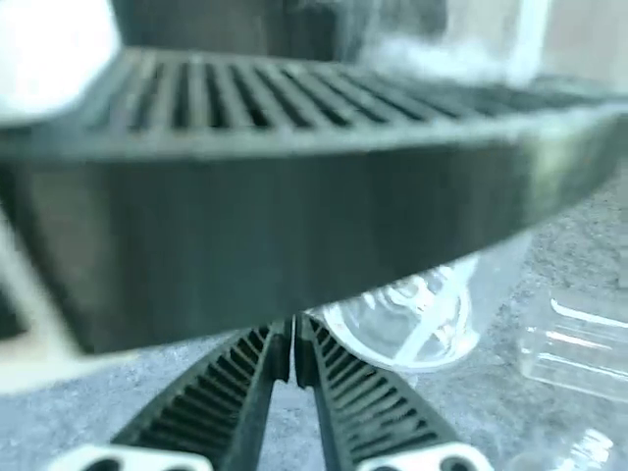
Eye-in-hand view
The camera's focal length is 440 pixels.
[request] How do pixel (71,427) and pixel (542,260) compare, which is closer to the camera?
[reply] Pixel (71,427)
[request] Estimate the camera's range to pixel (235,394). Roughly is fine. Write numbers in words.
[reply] Four inches
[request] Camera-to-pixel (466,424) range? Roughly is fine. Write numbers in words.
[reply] Eight inches
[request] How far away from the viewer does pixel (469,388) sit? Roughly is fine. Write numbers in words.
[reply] Eight inches
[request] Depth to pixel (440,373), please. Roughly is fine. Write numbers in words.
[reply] Eight inches
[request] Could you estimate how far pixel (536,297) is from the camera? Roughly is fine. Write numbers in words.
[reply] Ten inches
